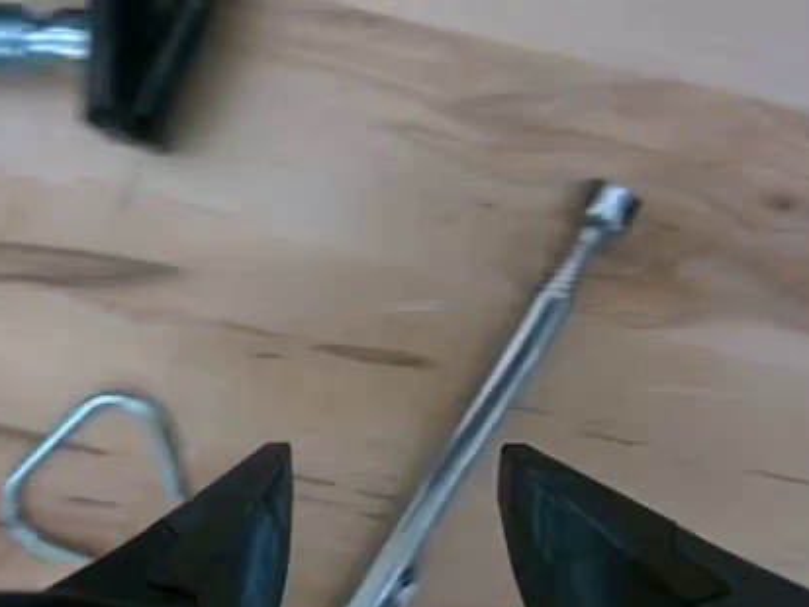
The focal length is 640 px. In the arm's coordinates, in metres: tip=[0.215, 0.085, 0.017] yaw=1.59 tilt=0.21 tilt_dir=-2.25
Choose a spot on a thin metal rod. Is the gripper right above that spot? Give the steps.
Thin metal rod: pixel (492, 423)
Spot straight below the gripper: (408, 413)
Gap right in the image: about 0.017 m
Gap up in the image: about -0.001 m
Image right, in the arm's axes = (cos(yaw), sin(yaw)) = (cos(1.59), sin(1.59)) = (-0.019, 1.000)
Image up, in the arm's axes = (-sin(yaw), cos(yaw)) = (-1.000, -0.019)
Move = gap right * image right + gap up * image up = 0.017 * (-0.019, 1.000) + (-0.001) * (-1.000, -0.019) = (0.001, 0.017) m
Goal = tip + move = (0.215, 0.085) + (0.001, 0.017) = (0.216, 0.102) m
Length of the move = sqrt(0.001^2 + 0.017^2) = 0.017 m
Lined up (within 0.02 m)? 0.017 < 0.02, so yes
